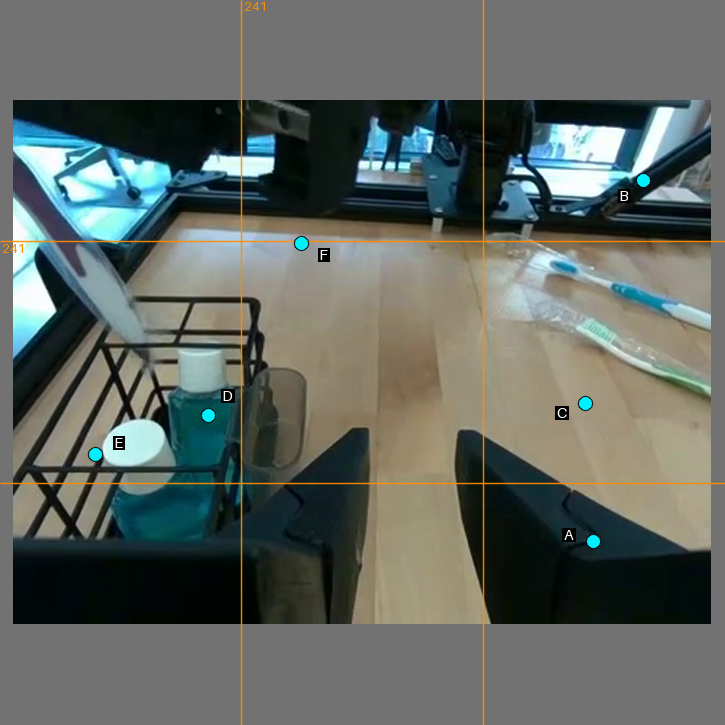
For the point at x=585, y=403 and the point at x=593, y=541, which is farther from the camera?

The point at x=585, y=403 lies farther out.

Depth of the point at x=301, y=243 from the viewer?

Around 519 mm.

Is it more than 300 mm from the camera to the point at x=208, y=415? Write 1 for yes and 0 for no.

0

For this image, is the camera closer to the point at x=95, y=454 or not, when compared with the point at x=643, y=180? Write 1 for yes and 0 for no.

1

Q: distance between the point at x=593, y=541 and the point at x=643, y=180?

That's roughly 594 mm.

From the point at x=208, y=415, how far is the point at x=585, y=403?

Estimated: 271 mm.

